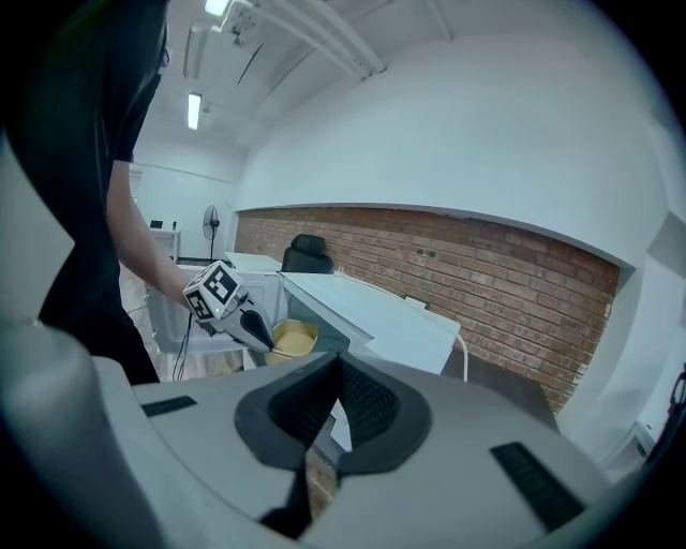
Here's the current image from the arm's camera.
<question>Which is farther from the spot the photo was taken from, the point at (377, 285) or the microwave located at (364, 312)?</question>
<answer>The point at (377, 285)</answer>
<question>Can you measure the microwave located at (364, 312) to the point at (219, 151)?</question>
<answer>498.4 cm</answer>
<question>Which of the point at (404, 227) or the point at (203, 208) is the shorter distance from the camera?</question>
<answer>The point at (404, 227)</answer>
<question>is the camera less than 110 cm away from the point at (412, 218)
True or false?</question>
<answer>True</answer>
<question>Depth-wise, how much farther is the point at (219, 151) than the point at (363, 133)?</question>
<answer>184.5 cm</answer>
